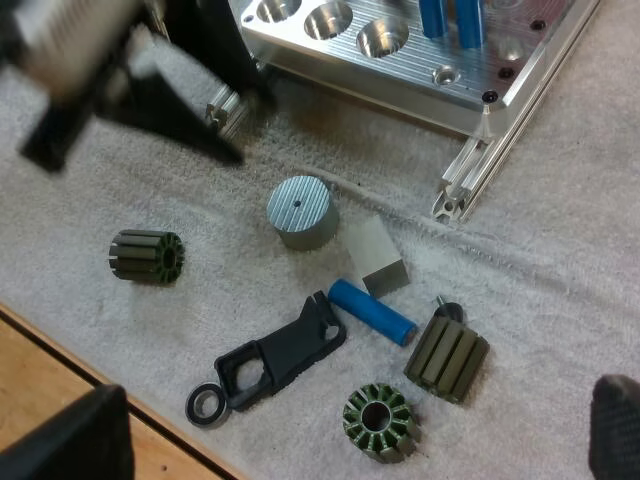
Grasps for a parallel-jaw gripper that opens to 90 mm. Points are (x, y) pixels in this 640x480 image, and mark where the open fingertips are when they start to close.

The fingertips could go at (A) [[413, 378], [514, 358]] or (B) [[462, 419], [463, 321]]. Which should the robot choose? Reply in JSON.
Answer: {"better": "B", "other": "finger_hits_object"}

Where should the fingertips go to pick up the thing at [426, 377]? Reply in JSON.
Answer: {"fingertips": [[406, 344], [495, 388]]}

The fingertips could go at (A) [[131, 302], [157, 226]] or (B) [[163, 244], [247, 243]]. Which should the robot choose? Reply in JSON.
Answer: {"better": "A", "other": "finger_hits_object"}

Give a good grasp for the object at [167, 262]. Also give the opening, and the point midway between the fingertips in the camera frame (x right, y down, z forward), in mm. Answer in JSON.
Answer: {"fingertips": [[149, 310], [167, 220]], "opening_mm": 79, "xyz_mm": [-134, 12, 484]}

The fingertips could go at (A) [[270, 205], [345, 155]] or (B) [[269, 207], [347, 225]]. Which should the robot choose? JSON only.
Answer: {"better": "B", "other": "slips"}

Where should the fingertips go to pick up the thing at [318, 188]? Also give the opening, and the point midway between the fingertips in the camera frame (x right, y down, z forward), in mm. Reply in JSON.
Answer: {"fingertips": [[267, 242], [346, 194]], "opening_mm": 71, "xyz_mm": [-16, -24, 469]}

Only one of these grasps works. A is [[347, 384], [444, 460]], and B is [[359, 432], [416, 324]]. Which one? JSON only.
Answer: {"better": "A", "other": "finger_hits_object"}

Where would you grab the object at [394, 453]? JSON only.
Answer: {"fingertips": [[351, 464], [422, 392]]}

